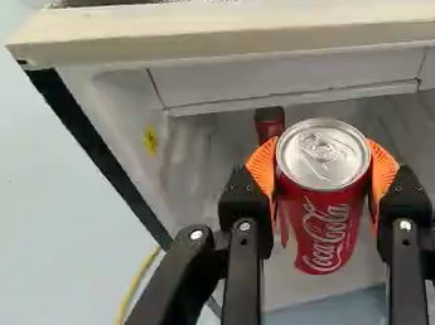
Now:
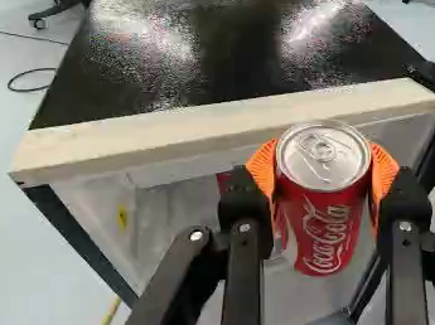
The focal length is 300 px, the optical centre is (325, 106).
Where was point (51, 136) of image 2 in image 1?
[63, 16]
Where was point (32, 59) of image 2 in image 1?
hidden
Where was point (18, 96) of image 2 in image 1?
hidden
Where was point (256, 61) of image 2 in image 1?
out of view
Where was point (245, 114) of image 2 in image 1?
[292, 10]
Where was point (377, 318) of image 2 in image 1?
hidden
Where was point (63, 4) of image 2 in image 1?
out of view
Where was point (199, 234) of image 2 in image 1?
on the gripper
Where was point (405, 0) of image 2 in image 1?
out of view
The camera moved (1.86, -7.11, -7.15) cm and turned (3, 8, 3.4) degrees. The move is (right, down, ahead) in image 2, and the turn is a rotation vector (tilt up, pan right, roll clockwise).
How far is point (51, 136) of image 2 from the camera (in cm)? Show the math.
In image 1: (63, 16)
Lens distortion: too large to triangulate
Depth ≈ 26.5 cm
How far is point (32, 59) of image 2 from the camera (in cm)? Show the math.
In image 1: hidden, so can't triangulate
Depth ≈ 162.2 cm
